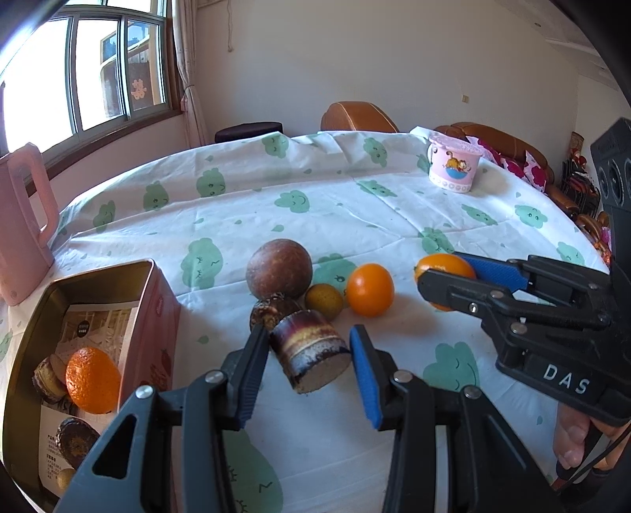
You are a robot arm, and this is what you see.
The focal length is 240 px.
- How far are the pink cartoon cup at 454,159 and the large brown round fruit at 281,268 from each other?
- Measured in 3D, the distance from the pink cartoon cup at 454,159 to the large brown round fruit at 281,268 is 14.0 inches.
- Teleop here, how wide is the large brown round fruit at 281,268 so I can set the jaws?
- Edge to edge, the large brown round fruit at 281,268 spans 1.7 inches.
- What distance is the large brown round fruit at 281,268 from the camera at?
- The depth at the large brown round fruit at 281,268 is 5.9 inches.
